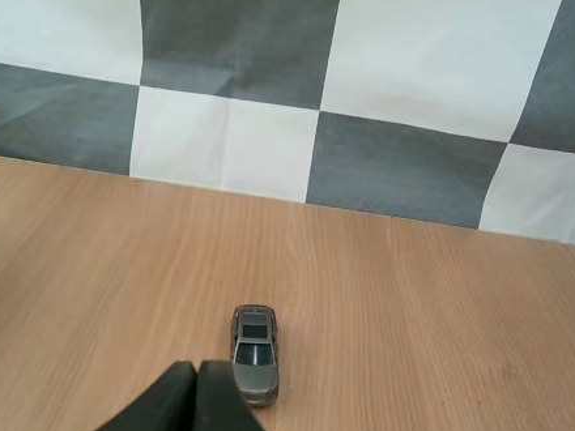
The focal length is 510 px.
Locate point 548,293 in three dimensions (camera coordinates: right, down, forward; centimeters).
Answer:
(19.9, 6.0, 39.4)

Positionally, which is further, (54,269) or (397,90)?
(397,90)

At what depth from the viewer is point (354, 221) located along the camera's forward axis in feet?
1.442

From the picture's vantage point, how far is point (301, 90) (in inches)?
17.06

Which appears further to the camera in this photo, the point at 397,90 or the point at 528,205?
the point at 528,205

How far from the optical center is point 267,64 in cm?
42.4

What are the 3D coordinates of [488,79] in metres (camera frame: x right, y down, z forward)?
(0.156, -0.106, 0.409)

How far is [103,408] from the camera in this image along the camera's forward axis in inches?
9.56

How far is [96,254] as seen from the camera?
344mm

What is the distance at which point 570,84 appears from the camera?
0.401m

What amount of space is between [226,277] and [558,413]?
21.7 centimetres

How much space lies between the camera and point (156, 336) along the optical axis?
0.951 ft

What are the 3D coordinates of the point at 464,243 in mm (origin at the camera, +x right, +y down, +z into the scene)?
(149, 24, 437)

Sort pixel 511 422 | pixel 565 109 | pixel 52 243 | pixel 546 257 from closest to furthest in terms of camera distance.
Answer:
1. pixel 511 422
2. pixel 52 243
3. pixel 565 109
4. pixel 546 257

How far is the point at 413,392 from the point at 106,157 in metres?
0.315

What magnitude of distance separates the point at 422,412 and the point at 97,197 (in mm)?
290

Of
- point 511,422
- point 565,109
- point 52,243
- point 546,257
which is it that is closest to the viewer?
point 511,422

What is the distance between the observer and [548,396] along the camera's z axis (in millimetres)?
302

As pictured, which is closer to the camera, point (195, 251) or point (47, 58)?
point (195, 251)

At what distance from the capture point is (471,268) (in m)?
0.407

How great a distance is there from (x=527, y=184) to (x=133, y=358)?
1.155ft

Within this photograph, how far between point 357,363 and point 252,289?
86mm

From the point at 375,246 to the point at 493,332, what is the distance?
110 mm
